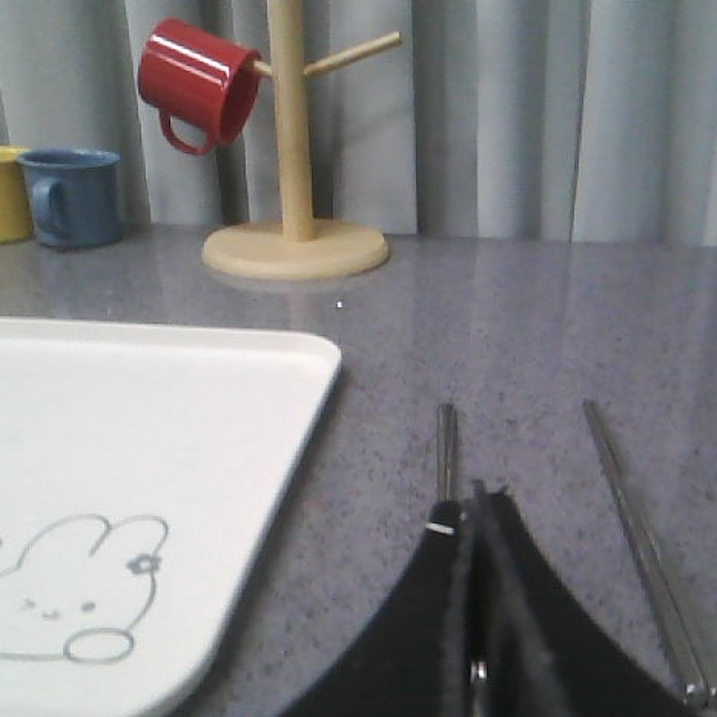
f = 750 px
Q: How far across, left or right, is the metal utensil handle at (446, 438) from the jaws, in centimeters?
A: left 1.2 cm
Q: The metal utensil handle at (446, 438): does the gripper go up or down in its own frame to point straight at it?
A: down
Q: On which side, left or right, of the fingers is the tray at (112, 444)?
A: left
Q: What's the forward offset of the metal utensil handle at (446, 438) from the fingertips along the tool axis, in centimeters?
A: 22.2 cm
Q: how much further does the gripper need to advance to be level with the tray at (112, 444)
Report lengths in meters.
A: 0.206 m
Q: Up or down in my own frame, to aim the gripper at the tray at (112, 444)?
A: down
